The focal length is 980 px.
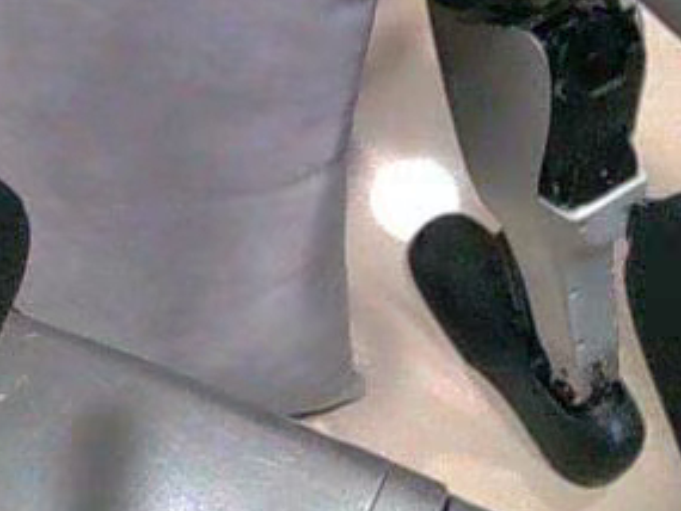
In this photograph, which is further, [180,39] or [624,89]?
[624,89]

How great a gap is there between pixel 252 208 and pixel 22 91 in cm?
12.1

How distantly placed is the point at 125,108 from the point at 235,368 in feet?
0.609

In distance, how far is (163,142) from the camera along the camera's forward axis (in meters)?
0.431

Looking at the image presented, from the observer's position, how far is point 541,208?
21.74 inches

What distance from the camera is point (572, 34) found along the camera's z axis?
457mm

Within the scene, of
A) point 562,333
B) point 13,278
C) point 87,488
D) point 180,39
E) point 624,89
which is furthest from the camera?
point 562,333

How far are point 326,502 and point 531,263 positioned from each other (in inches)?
17.30

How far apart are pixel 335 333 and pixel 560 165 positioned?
16.7 cm

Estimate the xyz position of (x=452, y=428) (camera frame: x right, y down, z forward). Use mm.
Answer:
(72, 111, 662)

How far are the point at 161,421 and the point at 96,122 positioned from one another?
0.247 meters

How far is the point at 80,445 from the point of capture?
7.84 inches

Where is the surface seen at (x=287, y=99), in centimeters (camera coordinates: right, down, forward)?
(-2.3, -7.1, 43.5)

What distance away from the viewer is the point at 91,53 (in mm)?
396

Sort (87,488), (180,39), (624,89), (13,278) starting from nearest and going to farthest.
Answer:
(13,278) → (87,488) → (180,39) → (624,89)

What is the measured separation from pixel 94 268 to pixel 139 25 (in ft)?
0.453

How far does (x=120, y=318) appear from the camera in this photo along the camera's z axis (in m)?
0.497

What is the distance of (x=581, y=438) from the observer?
0.656m

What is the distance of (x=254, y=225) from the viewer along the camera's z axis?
470 mm

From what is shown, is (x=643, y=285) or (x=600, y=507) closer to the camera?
(x=643, y=285)

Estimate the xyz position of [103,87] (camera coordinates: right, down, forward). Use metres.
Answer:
(-0.102, -0.073, 0.408)

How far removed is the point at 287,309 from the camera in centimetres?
53.1

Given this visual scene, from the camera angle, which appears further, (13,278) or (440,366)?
(440,366)
